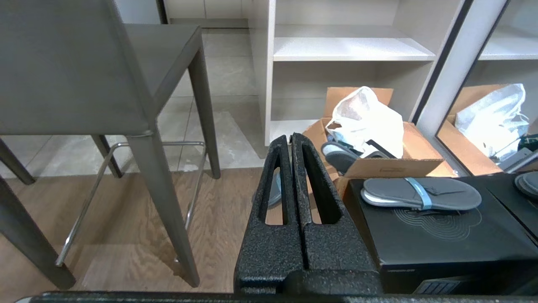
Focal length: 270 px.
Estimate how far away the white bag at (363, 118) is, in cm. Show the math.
Actual size ~ 23.8 cm
Edges: (336, 105), (402, 138)
Size in the image = sqrt((402 - 336)**2 + (138 - 105)**2) = 74 px
Distance = focal length * actual size / size in the image = 270 * 23.8 / 74 = 86.8 cm
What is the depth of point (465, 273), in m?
0.604
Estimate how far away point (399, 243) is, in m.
0.599
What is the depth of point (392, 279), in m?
0.601
